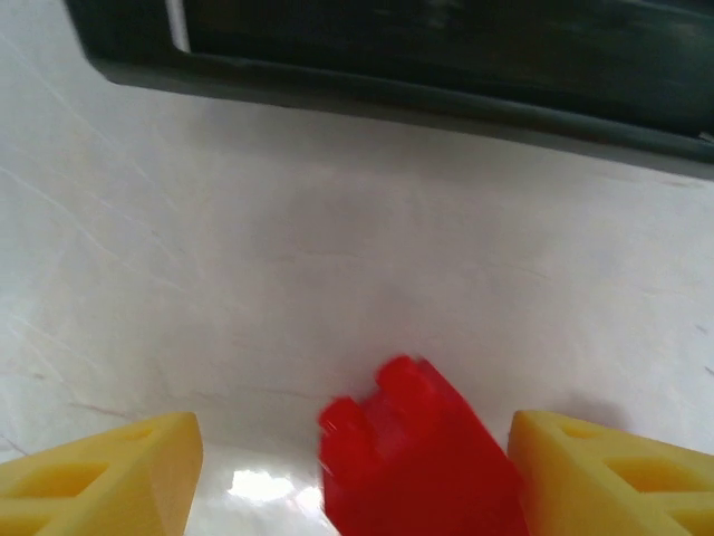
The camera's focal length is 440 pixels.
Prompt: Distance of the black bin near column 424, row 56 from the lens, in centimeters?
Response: Maybe 6.4 centimeters.

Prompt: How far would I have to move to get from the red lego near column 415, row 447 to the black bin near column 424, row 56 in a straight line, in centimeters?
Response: I'd say 6.4 centimeters.

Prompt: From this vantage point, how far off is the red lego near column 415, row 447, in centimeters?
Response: Around 7.6 centimeters.

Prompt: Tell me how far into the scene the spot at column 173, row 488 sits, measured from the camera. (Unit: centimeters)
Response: It's 8.0 centimeters away.

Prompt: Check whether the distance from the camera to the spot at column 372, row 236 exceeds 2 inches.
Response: Yes

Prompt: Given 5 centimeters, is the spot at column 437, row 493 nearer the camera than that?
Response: No

